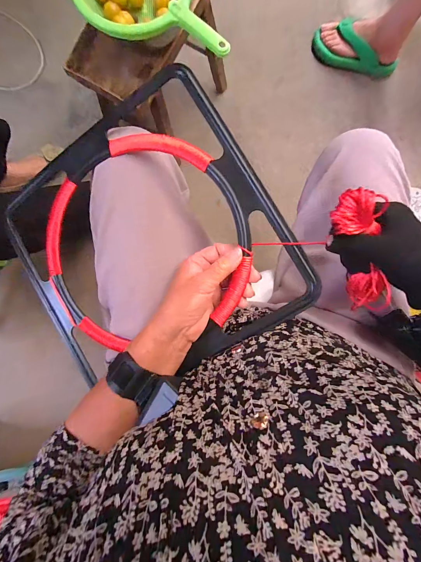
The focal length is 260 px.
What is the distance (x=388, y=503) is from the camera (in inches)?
5.31

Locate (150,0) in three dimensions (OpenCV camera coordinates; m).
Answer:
(-0.114, -0.529, 0.475)

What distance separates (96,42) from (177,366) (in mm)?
631

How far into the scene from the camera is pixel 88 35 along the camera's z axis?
49.1 centimetres

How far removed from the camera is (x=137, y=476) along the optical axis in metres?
0.176

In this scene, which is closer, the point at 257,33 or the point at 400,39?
the point at 400,39

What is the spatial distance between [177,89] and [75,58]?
1.080 ft

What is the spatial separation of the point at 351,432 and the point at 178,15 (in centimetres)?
59.9

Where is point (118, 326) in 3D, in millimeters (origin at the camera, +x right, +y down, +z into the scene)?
(-122, 60, 342)

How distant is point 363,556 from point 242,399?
107 mm

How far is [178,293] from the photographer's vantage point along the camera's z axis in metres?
0.286

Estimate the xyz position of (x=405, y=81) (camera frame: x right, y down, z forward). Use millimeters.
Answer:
(587, -601, 766)

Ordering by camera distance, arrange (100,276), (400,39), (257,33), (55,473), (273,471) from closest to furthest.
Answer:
(273,471), (55,473), (100,276), (400,39), (257,33)

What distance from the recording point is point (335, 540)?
5.11 inches

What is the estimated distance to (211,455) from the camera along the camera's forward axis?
0.580ft

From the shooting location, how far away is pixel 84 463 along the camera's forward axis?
0.259 meters

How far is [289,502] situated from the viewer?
0.145m

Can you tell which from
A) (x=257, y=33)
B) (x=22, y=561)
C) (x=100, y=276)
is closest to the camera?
(x=22, y=561)

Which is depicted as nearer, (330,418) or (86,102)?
(330,418)

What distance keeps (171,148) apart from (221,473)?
312 mm

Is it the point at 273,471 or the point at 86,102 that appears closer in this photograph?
the point at 273,471

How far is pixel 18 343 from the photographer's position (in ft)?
3.299

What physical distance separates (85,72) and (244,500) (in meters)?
0.716
